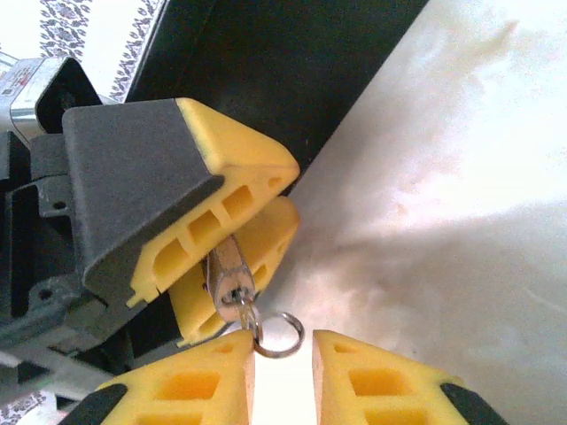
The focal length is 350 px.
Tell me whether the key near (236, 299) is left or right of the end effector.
left
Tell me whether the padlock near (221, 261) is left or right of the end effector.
left
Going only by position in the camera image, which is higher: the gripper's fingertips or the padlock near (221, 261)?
the padlock near (221, 261)
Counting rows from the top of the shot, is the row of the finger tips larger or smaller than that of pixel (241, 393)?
smaller
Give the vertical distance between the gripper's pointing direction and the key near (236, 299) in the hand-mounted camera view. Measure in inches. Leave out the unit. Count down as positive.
-0.1
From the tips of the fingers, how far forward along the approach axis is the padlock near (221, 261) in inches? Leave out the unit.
0.6
